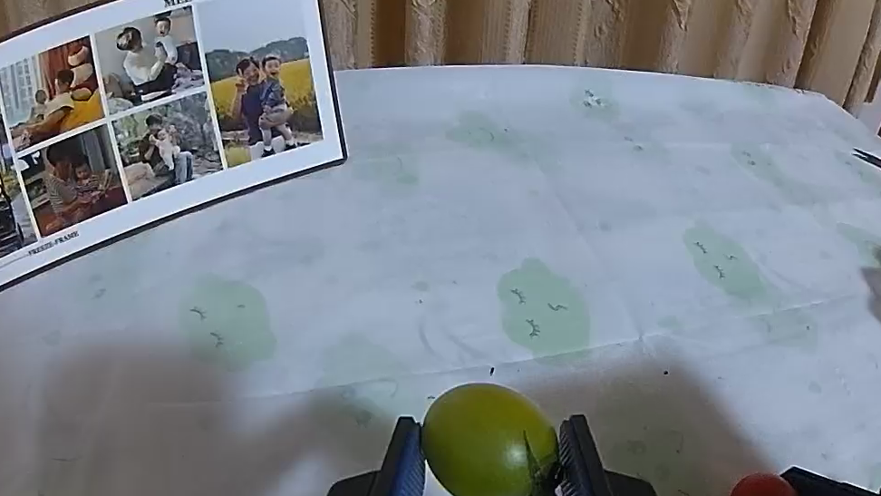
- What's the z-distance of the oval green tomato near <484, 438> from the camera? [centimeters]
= 11
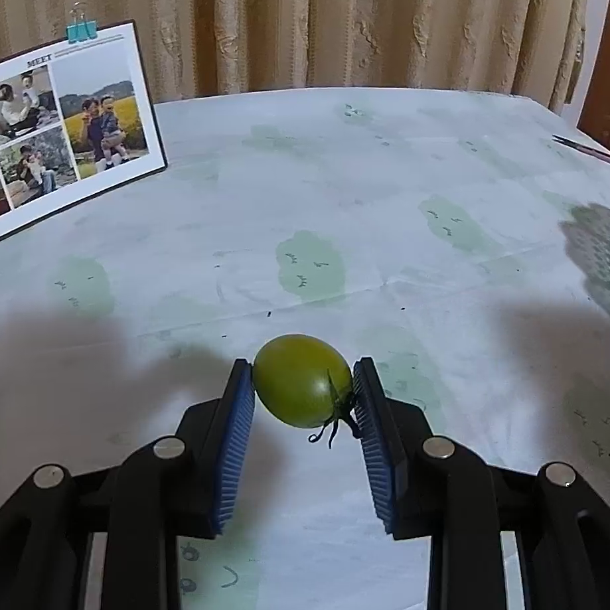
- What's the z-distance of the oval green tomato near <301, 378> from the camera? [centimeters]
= 11
